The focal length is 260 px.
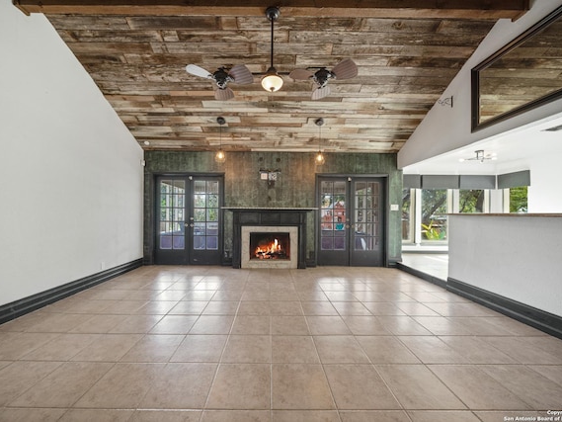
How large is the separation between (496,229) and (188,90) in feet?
17.1

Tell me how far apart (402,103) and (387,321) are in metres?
3.80

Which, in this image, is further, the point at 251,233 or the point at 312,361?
the point at 251,233

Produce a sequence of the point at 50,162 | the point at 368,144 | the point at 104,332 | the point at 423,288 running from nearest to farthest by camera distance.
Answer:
the point at 104,332 → the point at 50,162 → the point at 423,288 → the point at 368,144

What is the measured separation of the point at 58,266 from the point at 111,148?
7.67 ft

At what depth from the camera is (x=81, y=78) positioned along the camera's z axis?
4.05m

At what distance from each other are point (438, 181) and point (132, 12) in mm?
8207

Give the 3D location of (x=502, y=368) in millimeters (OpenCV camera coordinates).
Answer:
(1847, 1316, 2247)

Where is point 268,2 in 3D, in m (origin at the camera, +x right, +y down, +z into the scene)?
(-0.15, -2.39, 2.99)

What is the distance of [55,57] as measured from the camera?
11.7 feet

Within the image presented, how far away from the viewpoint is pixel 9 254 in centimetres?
294

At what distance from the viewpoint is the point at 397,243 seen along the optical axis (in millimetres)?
6386

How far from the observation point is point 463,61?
4065 mm

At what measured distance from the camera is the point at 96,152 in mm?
4442

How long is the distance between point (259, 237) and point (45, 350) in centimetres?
436

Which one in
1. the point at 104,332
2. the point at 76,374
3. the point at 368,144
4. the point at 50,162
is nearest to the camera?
the point at 76,374

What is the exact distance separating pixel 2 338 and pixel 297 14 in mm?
4767

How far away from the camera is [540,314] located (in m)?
3.03

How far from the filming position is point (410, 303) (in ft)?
12.4

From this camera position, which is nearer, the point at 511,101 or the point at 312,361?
the point at 312,361

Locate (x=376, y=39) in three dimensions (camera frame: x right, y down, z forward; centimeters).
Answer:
(133, -241, 370)

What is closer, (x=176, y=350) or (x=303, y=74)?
(x=176, y=350)

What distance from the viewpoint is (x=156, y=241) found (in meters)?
6.25
